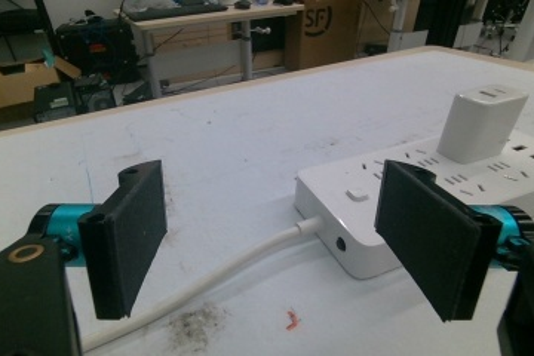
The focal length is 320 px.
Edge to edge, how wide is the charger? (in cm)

5.0 cm

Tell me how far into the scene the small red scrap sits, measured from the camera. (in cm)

17.9 cm

